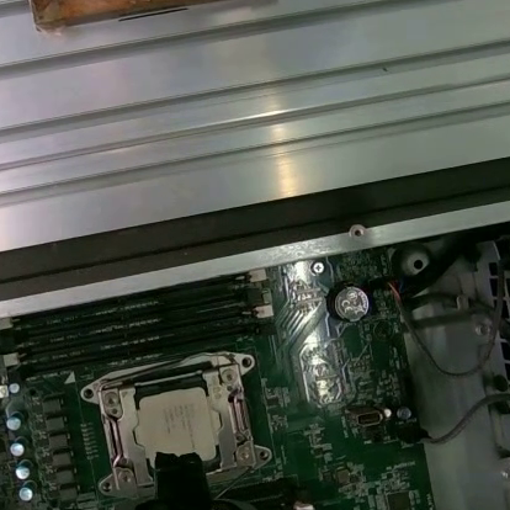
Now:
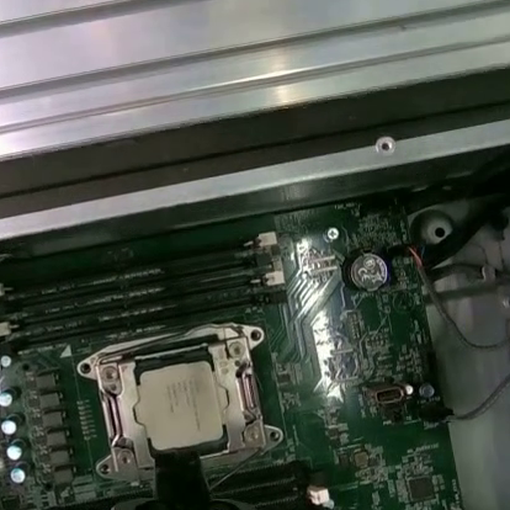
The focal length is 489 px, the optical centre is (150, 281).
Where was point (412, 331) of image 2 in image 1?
[391, 358]
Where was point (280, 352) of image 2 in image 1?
[269, 378]
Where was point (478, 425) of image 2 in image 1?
[452, 445]
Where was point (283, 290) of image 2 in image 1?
[272, 321]
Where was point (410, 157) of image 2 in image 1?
[380, 241]
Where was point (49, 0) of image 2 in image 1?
[52, 42]
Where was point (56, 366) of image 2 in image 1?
[60, 392]
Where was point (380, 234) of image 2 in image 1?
[362, 268]
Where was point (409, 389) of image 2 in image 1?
[388, 413]
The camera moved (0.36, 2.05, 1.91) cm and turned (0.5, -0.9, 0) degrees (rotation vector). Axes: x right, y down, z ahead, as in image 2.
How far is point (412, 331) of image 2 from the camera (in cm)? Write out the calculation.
Same point in image 1: (391, 358)
Lens distortion: small
With the camera's turn undone = (391, 358) rotated by (-0.5, 0.9, 0) degrees = (401, 363)
Parallax in y = 363 - 331 = 32 px
Pixels from centre = 363 - 281 = 82 px
Depth = (focal length × move down - pixels from centre × move ahead) / parallax = (489 × 2.05 - 82 × 1.91) / 32 = (1002.45 - 156.62) / 32 = 845.83 / 32 = 26.4 cm
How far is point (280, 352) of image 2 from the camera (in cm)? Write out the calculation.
Same point in image 1: (269, 378)
Lens distortion: small
With the camera's turn undone = (269, 378) rotated by (-0.5, 0.9, 0) degrees = (277, 383)
Parallax in y = 383 - 352 = 31 px
Pixels from centre = 383 - 281 = 102 px
Depth = (focal length × move down - pixels from centre × move ahead) / parallax = (489 × 2.05 - 102 × 1.91) / 31 = (1002.45 - 194.82) / 31 = 807.63 / 31 = 26.1 cm
